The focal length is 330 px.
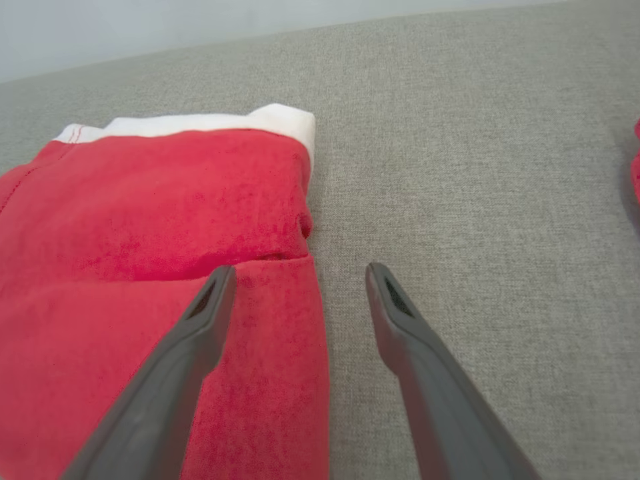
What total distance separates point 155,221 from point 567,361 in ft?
0.557

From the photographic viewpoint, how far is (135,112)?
24.5 centimetres

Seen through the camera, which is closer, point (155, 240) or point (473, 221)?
point (155, 240)

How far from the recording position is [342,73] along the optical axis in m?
0.230

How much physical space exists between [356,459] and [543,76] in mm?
232

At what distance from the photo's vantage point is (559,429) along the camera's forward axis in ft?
0.369

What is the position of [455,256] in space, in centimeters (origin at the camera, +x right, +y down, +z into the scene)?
(6.1, 0.7, 14.8)

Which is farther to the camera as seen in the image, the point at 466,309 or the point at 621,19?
the point at 621,19

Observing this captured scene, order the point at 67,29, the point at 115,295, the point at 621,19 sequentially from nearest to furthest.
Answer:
the point at 115,295, the point at 621,19, the point at 67,29

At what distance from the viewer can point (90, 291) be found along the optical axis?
11.9 cm

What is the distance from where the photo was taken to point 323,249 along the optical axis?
0.158m

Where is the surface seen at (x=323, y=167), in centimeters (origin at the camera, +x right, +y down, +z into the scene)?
(0.2, -4.0, 18.4)

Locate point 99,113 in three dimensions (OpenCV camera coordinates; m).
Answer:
(-0.173, -0.100, 0.254)

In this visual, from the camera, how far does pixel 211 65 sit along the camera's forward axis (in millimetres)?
270

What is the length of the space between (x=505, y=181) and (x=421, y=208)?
0.145ft

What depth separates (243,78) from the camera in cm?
24.7

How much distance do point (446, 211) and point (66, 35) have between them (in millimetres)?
581

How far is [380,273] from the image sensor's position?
0.103m

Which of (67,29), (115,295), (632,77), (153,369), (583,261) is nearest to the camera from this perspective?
(153,369)

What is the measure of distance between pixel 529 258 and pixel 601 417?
6.5 centimetres

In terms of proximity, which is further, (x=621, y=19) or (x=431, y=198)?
(x=621, y=19)

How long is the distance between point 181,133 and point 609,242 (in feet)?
0.637

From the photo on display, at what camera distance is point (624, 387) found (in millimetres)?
115
